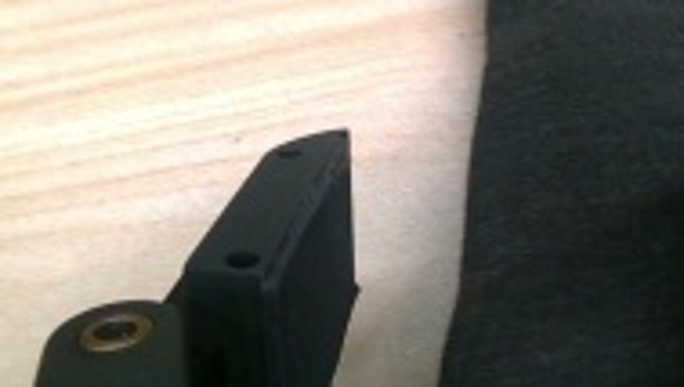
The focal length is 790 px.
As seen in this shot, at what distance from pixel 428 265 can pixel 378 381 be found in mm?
18

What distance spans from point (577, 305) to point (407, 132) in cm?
4.7

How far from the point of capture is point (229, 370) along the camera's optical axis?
7.4 cm

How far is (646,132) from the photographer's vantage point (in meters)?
0.098

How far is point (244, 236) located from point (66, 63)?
76mm

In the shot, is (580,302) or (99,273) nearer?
(580,302)

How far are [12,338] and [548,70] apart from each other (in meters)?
0.083

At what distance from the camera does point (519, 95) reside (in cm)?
10.1

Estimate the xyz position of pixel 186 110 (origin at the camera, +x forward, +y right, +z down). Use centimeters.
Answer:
(13.3, -2.4, -1.4)

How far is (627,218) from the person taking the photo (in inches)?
3.68

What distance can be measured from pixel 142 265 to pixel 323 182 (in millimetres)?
45

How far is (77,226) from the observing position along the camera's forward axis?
127mm

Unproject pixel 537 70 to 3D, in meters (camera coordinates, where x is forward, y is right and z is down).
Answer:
(0.103, 0.027, -0.017)

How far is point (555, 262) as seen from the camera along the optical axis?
0.092 m

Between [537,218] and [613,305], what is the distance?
0.014 meters

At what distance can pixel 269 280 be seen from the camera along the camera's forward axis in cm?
7.2

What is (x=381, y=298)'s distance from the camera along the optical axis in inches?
4.52

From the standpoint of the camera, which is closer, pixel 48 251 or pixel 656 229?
pixel 656 229

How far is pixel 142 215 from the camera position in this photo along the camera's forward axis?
0.414 ft

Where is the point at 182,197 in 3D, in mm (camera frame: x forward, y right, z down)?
(127, -24, 0)
